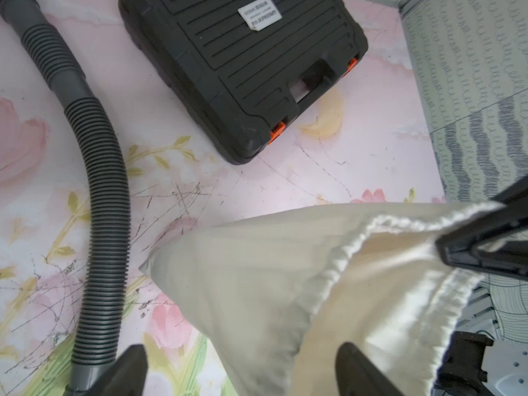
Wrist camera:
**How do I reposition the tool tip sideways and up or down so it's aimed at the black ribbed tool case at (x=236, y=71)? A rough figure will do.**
Left by 1 cm and up by 9 cm

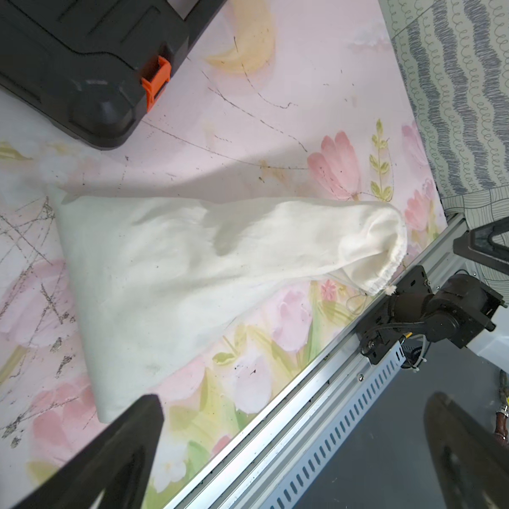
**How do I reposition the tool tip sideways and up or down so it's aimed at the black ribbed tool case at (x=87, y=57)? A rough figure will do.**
Left by 15 cm and up by 11 cm

